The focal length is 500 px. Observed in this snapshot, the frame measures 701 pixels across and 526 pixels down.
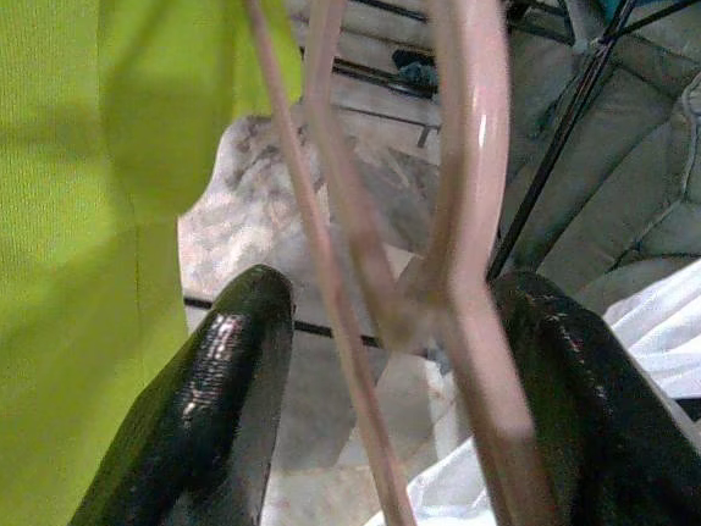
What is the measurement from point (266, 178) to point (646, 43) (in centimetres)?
68.2

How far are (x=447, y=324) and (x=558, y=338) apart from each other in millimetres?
16

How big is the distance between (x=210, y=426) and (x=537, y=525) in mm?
47

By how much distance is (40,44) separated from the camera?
0.127m

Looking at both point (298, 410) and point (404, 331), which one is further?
point (298, 410)

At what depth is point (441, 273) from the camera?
0.075 meters

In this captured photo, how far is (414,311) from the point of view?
0.262ft

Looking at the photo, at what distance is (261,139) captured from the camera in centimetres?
106.9

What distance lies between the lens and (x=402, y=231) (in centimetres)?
99.7

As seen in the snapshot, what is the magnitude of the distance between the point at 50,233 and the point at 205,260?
0.736 metres

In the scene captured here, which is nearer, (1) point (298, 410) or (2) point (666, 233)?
(2) point (666, 233)

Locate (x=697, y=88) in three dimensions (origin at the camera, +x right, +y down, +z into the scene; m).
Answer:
(0.390, -0.196, 0.547)

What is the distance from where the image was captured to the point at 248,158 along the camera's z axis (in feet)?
3.382

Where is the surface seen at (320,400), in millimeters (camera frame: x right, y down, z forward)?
(-48, 219, 784)

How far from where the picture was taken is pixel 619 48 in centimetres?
67.6

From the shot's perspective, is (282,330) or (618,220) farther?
(618,220)

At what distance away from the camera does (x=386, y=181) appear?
1.068m

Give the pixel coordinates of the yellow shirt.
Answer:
[44, 275]
